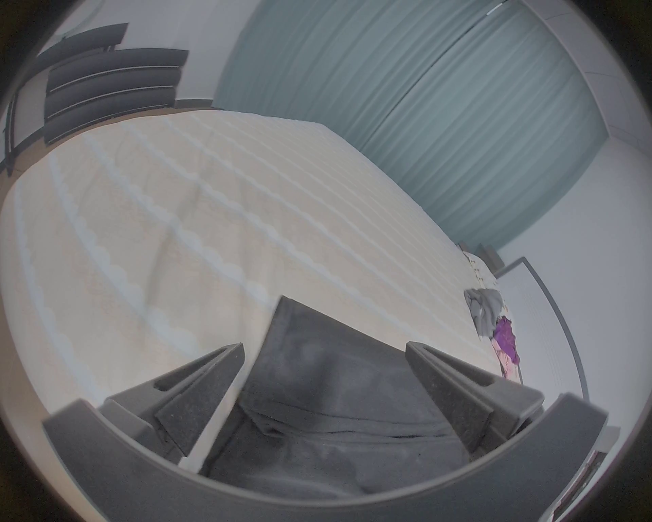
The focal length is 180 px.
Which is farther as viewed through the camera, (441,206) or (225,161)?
(441,206)

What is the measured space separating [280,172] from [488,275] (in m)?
1.48

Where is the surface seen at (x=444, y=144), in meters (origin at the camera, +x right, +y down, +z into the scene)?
(0.931, -0.915, 1.060)

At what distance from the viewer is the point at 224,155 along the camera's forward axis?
255 millimetres

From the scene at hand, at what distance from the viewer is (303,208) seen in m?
0.29

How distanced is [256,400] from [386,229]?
455mm

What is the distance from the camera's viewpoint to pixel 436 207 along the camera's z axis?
139.3 centimetres

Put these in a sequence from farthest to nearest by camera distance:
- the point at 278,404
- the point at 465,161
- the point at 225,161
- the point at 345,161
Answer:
the point at 465,161, the point at 345,161, the point at 225,161, the point at 278,404

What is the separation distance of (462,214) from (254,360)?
6.136 ft

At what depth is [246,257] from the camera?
0.18 m

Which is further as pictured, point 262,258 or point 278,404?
point 262,258

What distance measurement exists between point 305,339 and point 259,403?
69mm

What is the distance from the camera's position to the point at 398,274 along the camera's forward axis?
351mm

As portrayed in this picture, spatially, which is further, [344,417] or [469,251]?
[469,251]

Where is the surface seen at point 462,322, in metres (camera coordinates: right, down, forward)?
(0.407, 0.183, 0.429)

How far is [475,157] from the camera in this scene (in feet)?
3.34

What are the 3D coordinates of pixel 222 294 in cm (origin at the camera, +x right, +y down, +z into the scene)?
(-9.3, 3.0, 14.5)

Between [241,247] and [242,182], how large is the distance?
0.12 m

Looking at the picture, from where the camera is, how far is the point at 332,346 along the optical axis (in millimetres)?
165

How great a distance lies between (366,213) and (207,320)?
406 mm

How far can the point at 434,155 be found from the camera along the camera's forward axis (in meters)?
1.14

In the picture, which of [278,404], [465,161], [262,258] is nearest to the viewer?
[278,404]

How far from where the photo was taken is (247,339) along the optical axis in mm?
137
